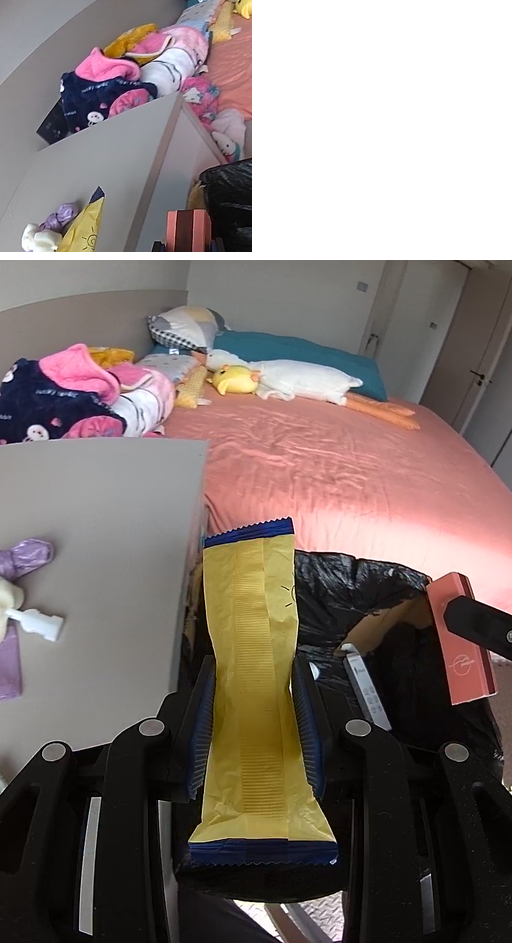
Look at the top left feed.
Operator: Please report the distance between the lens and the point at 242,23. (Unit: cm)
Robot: 119.5 cm
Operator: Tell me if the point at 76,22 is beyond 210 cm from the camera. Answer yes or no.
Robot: No
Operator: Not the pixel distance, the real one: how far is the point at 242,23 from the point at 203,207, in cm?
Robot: 113.1 cm
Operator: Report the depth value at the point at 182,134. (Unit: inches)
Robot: 16.1 in
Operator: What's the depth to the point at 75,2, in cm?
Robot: 101.5 cm
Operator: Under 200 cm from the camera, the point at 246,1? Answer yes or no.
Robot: Yes
